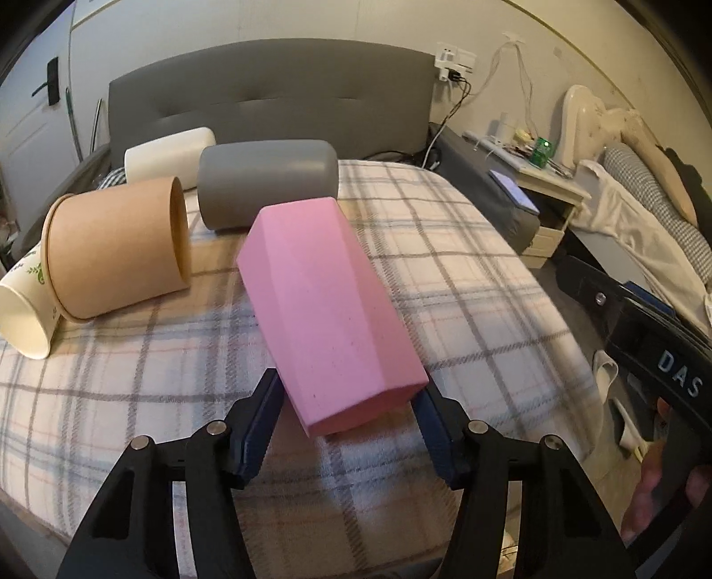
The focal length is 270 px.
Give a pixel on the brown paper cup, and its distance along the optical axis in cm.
116,254, 10.2 centimetres

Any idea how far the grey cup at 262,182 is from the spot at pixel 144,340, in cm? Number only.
12.8

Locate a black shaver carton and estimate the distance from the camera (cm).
not in frame

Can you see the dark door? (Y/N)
N

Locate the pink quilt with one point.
not found

